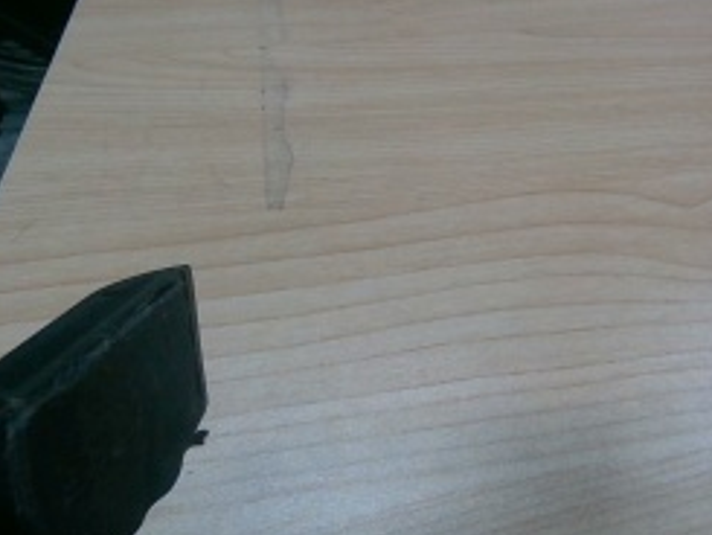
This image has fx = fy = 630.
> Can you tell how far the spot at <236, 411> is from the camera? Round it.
It's about 14 centimeters away.
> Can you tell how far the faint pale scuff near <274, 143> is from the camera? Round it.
It's about 21 centimeters away.
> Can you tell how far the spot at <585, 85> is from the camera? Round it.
It's about 22 centimeters away.
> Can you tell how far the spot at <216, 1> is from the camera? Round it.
It's about 29 centimeters away.
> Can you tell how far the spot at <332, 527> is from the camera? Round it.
It's about 12 centimeters away.
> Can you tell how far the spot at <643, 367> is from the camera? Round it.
It's about 14 centimeters away.
